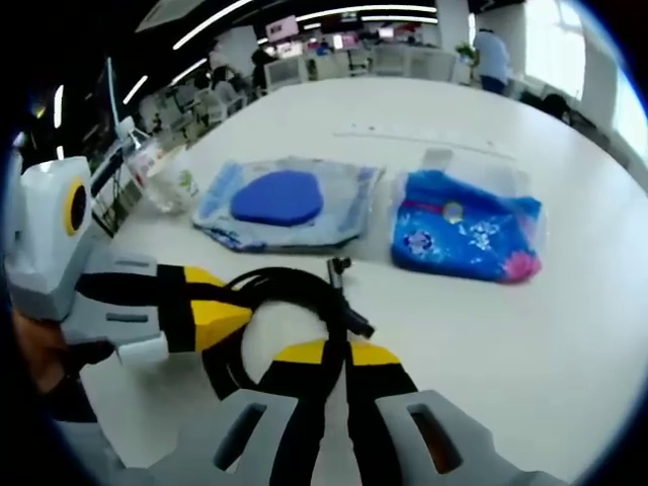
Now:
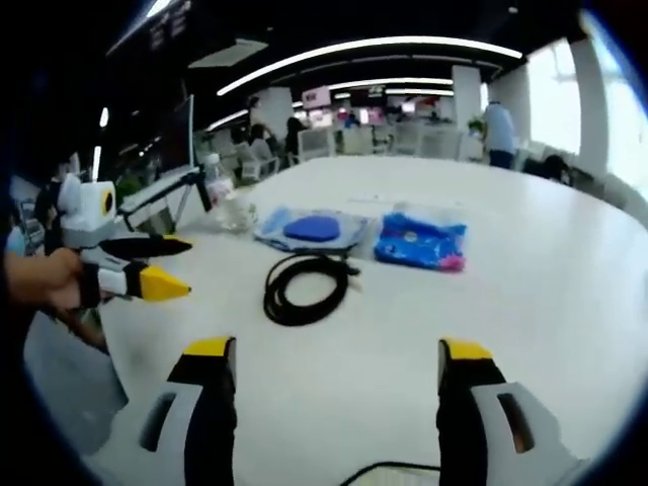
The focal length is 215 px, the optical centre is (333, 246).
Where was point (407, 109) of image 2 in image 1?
[385, 35]
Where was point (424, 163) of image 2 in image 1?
[422, 85]
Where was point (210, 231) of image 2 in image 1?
[149, 215]
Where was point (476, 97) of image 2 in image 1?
[464, 25]
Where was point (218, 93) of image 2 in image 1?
[173, 48]
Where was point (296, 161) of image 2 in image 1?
[264, 94]
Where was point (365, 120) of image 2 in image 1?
[339, 46]
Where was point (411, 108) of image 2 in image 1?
[389, 34]
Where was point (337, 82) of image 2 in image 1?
[305, 13]
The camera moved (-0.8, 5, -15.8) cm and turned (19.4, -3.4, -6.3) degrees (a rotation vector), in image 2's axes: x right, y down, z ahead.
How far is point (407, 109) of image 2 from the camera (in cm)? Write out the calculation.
Same point in image 1: (385, 35)
Lens distortion: too large to triangulate
Depth: about 444.5 cm
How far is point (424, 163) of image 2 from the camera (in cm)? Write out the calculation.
Same point in image 1: (422, 85)
Lens distortion: too large to triangulate
Depth: about 79.1 cm
